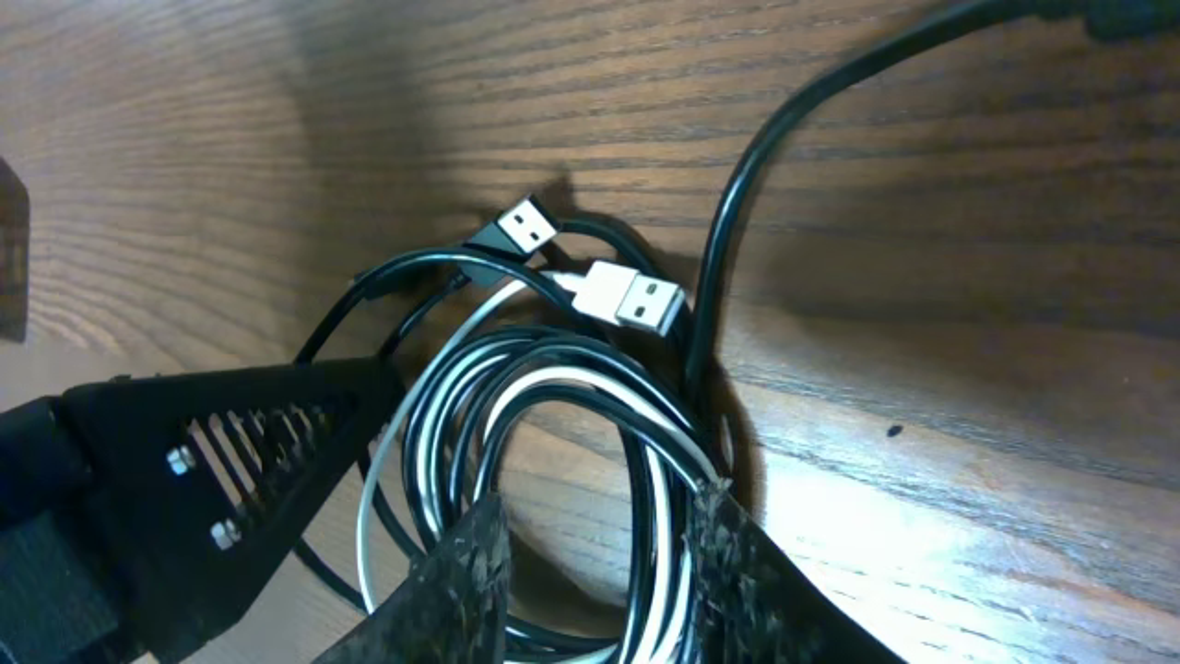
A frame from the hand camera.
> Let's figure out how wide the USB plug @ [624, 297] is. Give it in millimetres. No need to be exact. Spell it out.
fourteen millimetres
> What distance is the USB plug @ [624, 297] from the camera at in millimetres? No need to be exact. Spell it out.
one hundred forty-five millimetres
